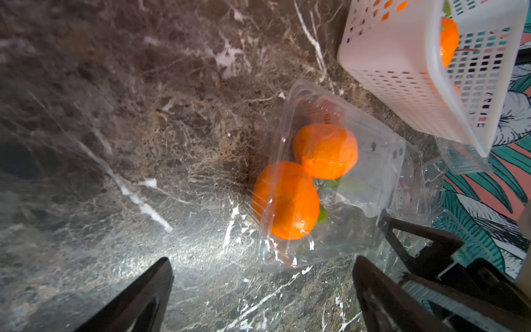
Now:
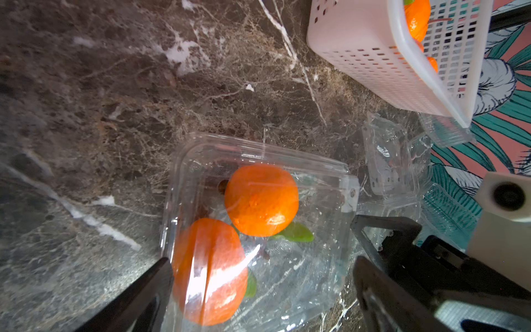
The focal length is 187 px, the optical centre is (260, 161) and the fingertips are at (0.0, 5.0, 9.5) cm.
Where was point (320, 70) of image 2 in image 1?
[346, 86]
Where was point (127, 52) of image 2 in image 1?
[185, 53]
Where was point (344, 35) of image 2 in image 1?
[376, 57]
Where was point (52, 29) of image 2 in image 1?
[129, 28]
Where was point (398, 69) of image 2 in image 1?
[424, 93]
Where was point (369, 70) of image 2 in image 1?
[394, 91]
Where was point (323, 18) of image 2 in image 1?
[357, 38]
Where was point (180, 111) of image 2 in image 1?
[220, 110]
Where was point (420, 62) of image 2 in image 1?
[448, 88]
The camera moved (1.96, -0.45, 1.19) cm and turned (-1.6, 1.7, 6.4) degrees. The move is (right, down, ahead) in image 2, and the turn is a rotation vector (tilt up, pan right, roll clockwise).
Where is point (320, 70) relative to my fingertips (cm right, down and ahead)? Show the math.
Same point in image 1: (346, 86)
Lens distortion: small, but non-square pixels can throw off triangulation
Estimated depth ≈ 23.7 cm
Right of the camera ≈ 7.6 cm
Down from the camera ≈ -10.7 cm
From the fingertips = (right, down, depth) − fingertips = (7.6, -10.7, 23.7) − (0.0, 5.0, 9.5) = (7.6, -15.7, 14.2) cm
Between the fingers? no
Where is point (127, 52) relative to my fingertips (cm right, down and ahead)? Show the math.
Same point in image 1: (185, 53)
Lens distortion: small
With the camera's turn undone = (185, 53) rotated by (1.6, -1.7, -6.4) degrees = (165, 54)
Parallax in x = 165 − 127 = 38 px
Pixels from centre = 165 − 260 = -95 px
Depth = (focal length × move right − pixels from centre × move ahead) ÷ parallax = (187 × 1.96 − (-95) × 1.19) ÷ 38 = (366.52 − (-113.05)) ÷ 38 = 479.57 ÷ 38 = 12.6 cm
Right of the camera ≈ -9.0 cm
Down from the camera ≈ -6.9 cm
From the fingertips = (right, down, depth) − fingertips = (-9.0, -6.9, 12.6) − (0.0, 5.0, 9.5) = (-9.0, -11.9, 3.1) cm
Between the fingers? no
